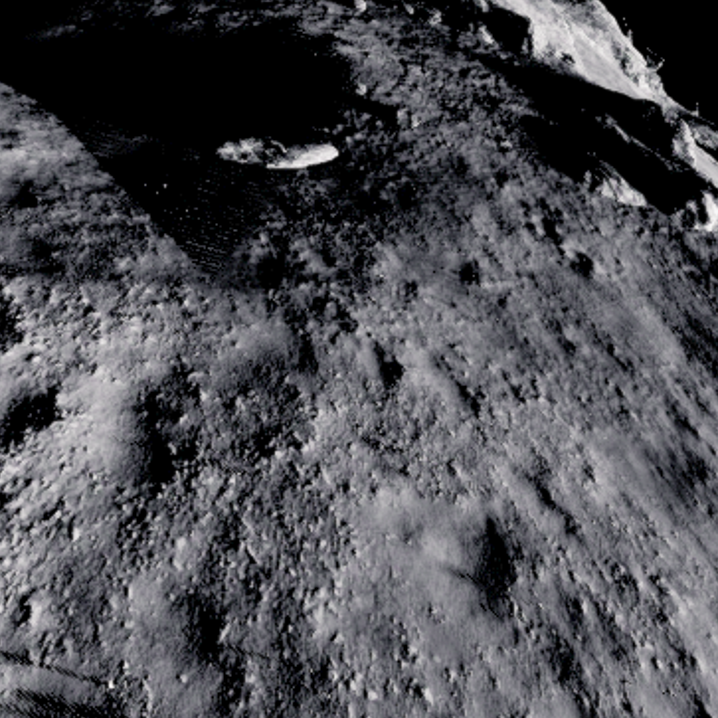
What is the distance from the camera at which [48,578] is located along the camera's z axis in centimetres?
401

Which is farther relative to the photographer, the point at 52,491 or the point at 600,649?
the point at 600,649

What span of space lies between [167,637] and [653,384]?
355 inches

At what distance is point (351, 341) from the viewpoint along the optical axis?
7668mm

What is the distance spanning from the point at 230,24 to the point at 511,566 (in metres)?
17.7

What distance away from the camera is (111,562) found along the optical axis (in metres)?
4.28

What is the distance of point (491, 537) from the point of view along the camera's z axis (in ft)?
20.5

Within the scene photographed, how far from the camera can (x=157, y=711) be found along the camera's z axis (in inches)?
150

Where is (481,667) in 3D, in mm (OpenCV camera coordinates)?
(835, 2180, 5086)

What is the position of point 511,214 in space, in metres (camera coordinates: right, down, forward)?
(3.32, -3.30, 14.41)

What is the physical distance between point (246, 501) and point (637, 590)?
3967mm

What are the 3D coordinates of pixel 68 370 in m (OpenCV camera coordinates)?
(-2.48, 0.09, 5.14)

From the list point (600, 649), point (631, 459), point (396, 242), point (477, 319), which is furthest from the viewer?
point (396, 242)

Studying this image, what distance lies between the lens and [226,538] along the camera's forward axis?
483 cm

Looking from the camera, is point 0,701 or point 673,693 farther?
point 673,693

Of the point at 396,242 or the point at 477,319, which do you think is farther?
the point at 396,242

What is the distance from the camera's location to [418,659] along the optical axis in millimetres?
4881

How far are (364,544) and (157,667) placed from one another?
1.94 metres

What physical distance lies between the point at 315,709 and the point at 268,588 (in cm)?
79

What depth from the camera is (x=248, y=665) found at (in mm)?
4255

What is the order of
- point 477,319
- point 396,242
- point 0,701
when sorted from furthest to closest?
1. point 396,242
2. point 477,319
3. point 0,701

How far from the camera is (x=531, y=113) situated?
22625 millimetres

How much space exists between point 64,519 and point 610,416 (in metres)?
7.45
